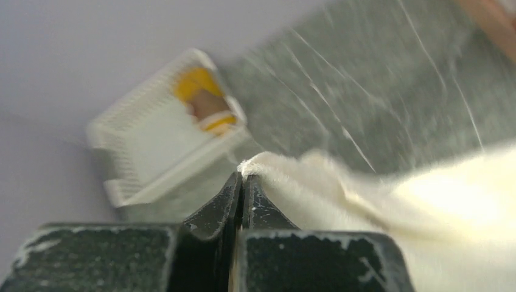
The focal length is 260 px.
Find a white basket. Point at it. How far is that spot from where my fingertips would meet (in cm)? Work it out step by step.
Where the fingertips would meet: at (246, 178), depth ~ 14.9 cm
White basket: at (160, 148), depth ~ 60.7 cm
Forward = object depth - fingertip depth = 60.7 - 14.9 = 45.8 cm
Right of the fingertips ~ -21.8 cm
Down from the fingertips ~ -1.5 cm
Straight-line distance = sqrt(forward**2 + right**2 + down**2) = sqrt(45.8**2 + (-21.8)**2 + (-1.5)**2) = 50.7 cm
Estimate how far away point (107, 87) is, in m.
0.531
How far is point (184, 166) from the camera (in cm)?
49.6
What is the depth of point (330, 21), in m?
0.585
